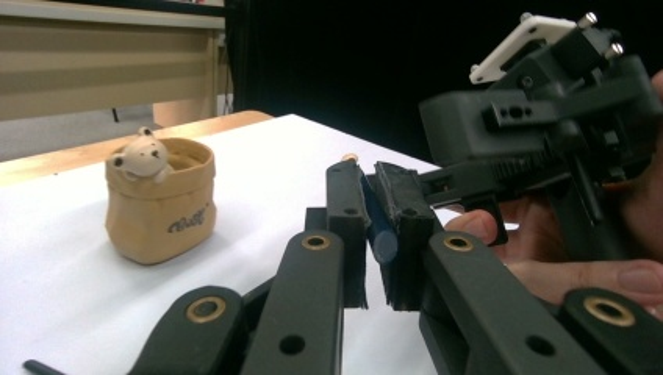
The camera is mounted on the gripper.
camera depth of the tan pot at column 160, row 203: 0.24 m.
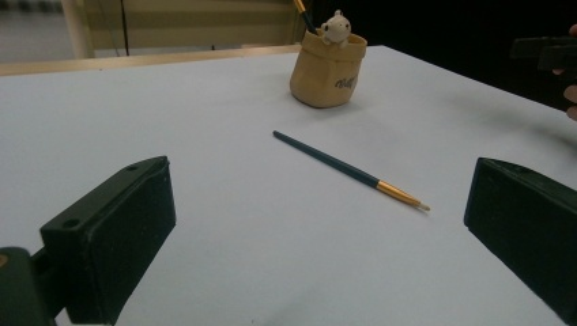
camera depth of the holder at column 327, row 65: 0.33 m.
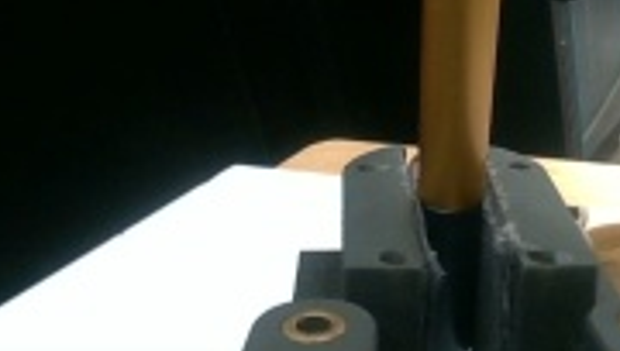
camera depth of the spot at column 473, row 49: 0.09 m.
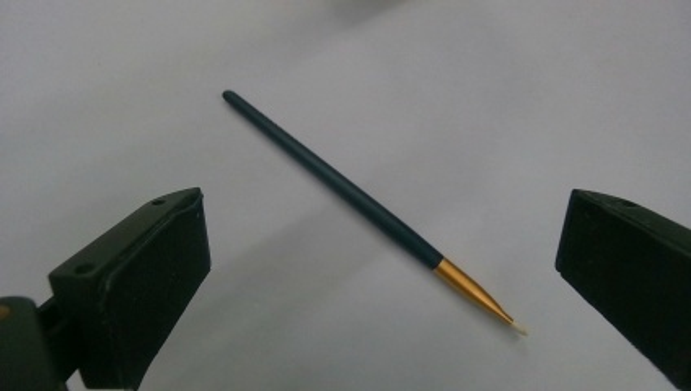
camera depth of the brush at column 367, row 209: 0.14 m.
